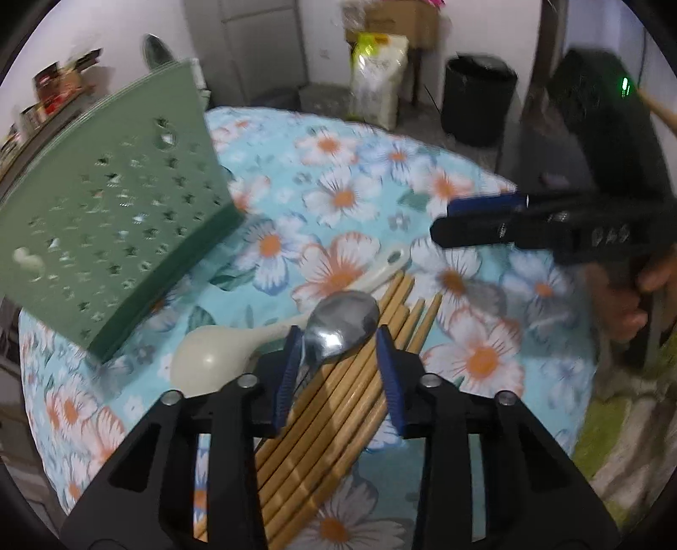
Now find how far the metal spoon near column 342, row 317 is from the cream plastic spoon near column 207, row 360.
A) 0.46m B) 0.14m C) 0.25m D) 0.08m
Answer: D
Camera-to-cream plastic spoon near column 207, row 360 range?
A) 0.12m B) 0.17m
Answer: A
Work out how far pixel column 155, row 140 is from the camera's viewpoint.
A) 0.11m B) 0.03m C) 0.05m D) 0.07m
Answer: A
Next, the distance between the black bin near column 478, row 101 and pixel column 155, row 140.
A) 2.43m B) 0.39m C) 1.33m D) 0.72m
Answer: C
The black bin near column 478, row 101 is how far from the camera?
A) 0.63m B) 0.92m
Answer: B
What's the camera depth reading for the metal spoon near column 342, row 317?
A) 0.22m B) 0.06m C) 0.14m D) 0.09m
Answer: C
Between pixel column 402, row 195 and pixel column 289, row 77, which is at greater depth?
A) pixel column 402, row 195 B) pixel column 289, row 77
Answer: B
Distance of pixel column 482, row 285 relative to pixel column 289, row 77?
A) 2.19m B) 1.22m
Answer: A
